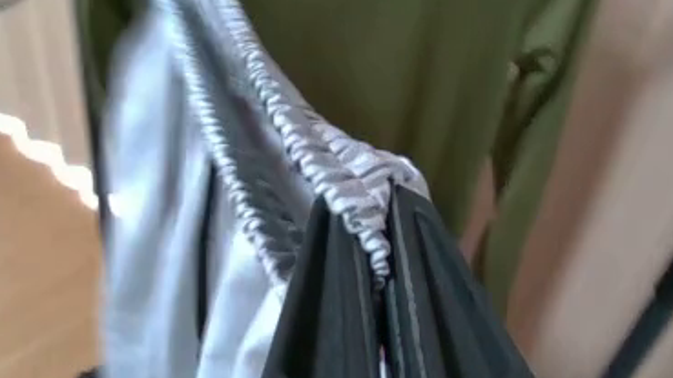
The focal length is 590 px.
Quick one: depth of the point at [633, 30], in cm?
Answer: 64.4 centimetres
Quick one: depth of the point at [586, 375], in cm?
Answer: 87.1 centimetres
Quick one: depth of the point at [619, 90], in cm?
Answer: 67.9 centimetres
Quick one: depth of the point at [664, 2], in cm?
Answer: 61.8 centimetres
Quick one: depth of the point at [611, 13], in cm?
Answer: 64.7 centimetres
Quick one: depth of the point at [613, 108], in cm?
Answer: 68.9 centimetres
